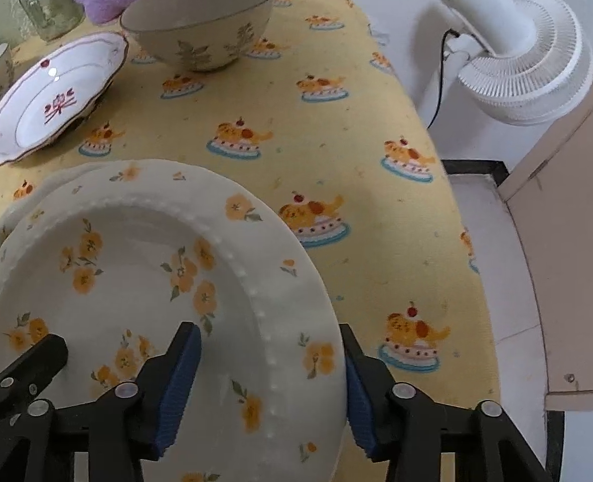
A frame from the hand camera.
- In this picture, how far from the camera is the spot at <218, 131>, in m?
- Close to 0.204 metres.
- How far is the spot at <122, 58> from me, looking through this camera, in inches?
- The camera is 7.8 inches from the spot at <122, 58>.
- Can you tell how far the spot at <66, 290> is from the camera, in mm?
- The spot at <66, 290> sits about 125 millimetres away.
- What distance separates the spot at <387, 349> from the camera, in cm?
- Around 15.4 centimetres.
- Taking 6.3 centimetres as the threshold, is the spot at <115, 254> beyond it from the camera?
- Yes
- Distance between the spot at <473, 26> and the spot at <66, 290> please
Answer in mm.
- Around 568 millimetres, point to point.
